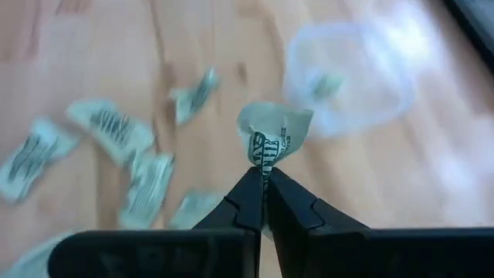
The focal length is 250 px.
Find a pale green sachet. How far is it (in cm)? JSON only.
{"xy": [122, 134], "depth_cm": 18.9}
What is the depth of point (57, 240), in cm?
16.0
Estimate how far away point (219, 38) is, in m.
0.246
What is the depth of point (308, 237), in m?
0.061
